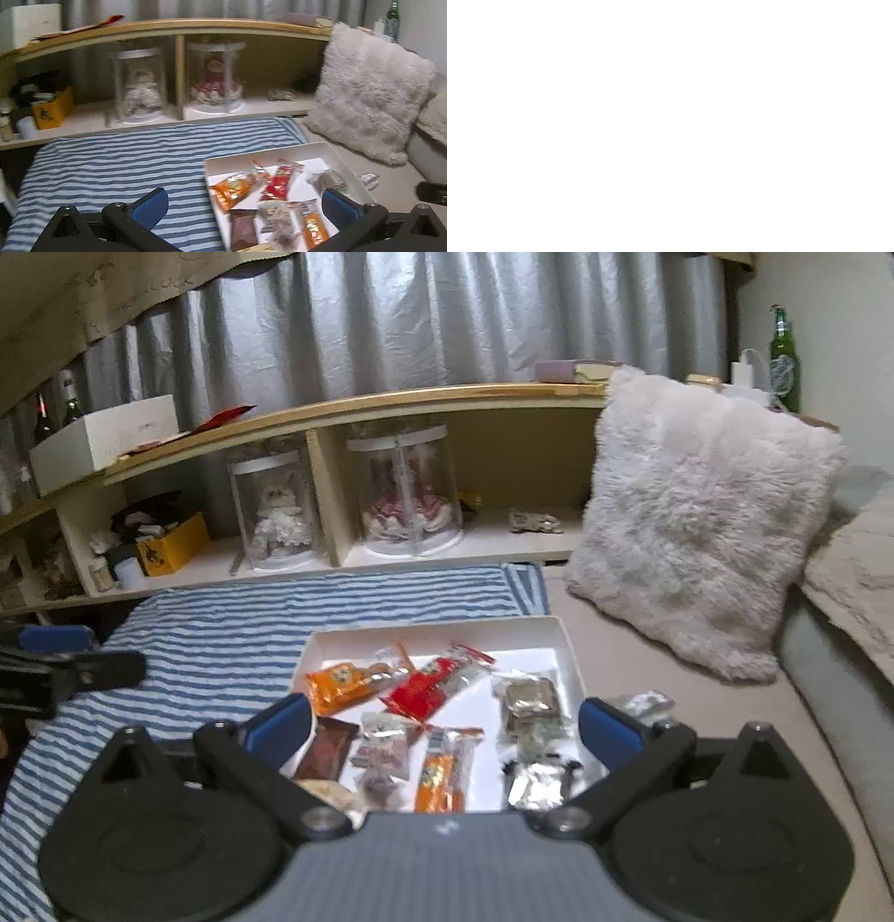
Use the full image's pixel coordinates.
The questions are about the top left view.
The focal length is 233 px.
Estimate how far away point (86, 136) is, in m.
0.57
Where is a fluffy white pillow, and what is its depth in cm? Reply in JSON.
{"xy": [370, 95], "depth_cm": 58.5}
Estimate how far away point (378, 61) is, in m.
0.57
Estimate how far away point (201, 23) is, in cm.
54.3
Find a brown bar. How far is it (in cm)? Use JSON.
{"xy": [243, 231], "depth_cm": 39.9}
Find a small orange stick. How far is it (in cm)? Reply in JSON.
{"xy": [313, 229], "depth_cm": 39.3}
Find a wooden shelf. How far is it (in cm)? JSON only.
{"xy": [183, 26], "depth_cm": 53.2}
